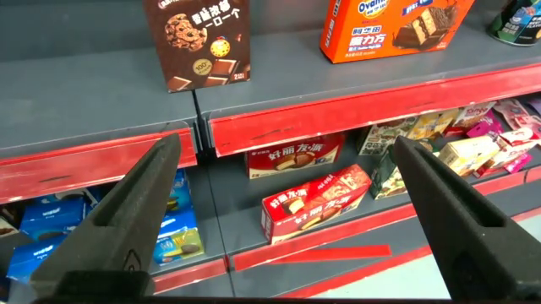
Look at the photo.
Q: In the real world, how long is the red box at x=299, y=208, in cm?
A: ~25.5cm
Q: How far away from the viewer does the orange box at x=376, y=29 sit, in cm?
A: ~30.3cm
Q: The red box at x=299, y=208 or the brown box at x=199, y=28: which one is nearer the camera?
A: The brown box
